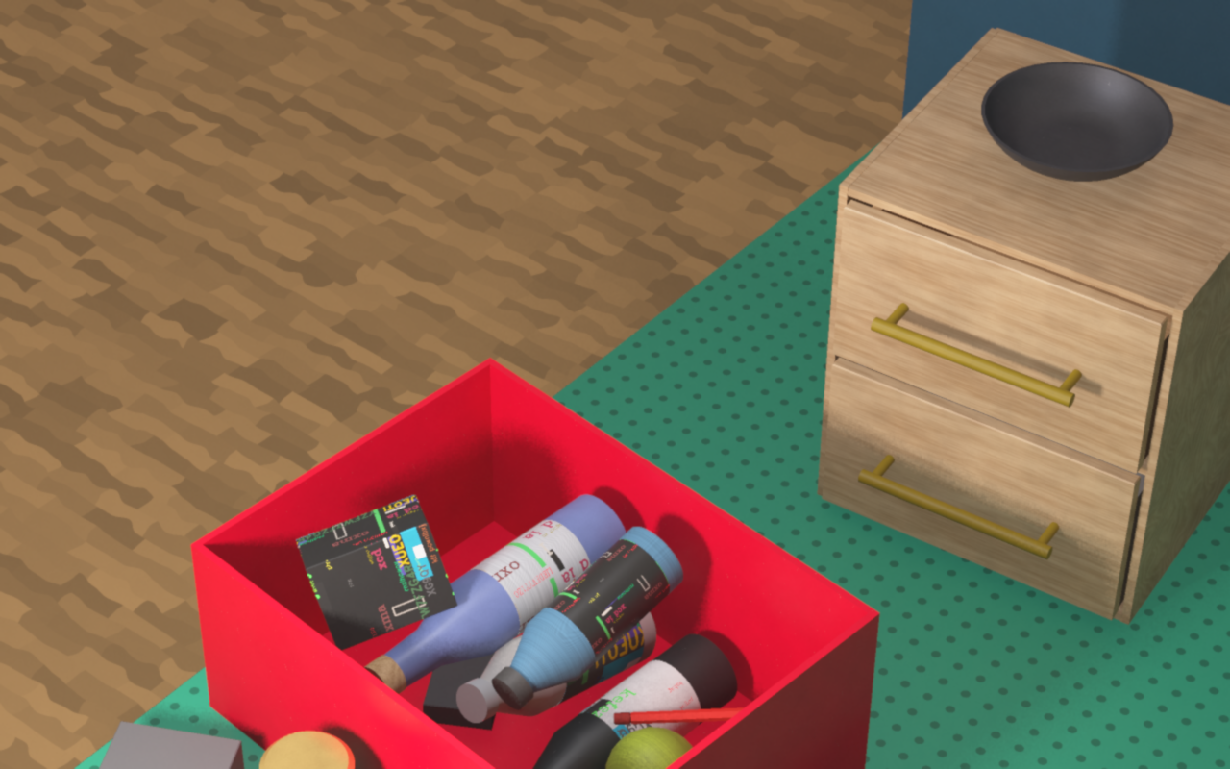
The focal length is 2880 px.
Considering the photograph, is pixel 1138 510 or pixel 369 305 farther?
pixel 369 305

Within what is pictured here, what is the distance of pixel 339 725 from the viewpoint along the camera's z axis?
2.054 metres

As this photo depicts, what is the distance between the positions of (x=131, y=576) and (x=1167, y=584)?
51.60 inches

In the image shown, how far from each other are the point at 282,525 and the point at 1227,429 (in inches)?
30.21

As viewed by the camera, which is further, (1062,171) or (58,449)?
(58,449)

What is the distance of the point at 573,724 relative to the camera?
2.110 m

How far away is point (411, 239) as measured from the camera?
365.2 centimetres

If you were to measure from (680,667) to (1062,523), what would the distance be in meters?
0.328

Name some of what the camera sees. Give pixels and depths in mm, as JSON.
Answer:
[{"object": "bowl", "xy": [1076, 120], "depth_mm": 2245}, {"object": "bottle", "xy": [504, 592], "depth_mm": 2108}]

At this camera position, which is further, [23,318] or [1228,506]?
[23,318]

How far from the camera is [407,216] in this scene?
3.689m

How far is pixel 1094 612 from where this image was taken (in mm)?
2273

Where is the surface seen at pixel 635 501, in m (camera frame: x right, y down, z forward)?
(0.016, 0.089, 2.191)

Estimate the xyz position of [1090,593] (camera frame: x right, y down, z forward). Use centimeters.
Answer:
(37.3, 16.4, 226.4)

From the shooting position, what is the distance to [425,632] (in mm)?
2090

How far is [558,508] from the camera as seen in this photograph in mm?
2276

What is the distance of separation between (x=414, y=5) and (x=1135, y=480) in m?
2.095

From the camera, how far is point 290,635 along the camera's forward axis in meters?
2.043
